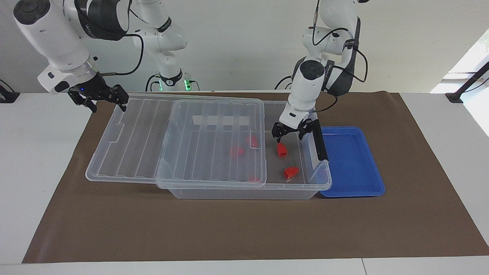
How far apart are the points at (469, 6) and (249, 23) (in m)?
1.449
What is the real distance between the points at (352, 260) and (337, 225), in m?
0.117
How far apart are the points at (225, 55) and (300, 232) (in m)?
1.385
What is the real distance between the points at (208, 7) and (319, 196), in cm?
131.5
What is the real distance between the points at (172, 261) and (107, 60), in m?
1.611
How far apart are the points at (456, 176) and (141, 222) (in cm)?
128.5
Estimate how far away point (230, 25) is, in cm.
159.4
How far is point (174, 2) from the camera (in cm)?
145.6
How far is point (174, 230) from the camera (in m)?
0.836
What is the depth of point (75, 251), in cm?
78.9
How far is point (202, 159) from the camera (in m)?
0.804
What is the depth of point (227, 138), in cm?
86.6
